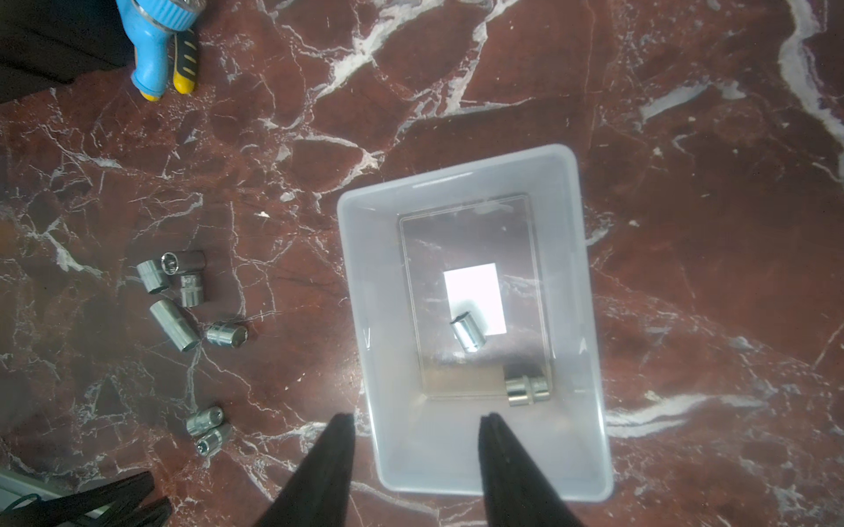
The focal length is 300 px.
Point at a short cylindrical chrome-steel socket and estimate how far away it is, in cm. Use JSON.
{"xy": [165, 312], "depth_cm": 26.2}
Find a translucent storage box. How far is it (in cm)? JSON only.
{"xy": [461, 238], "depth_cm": 20.5}
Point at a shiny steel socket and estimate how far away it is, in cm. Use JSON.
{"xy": [224, 333], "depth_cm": 24.3}
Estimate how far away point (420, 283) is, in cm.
21.5
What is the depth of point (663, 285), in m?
0.179
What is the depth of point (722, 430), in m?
0.177
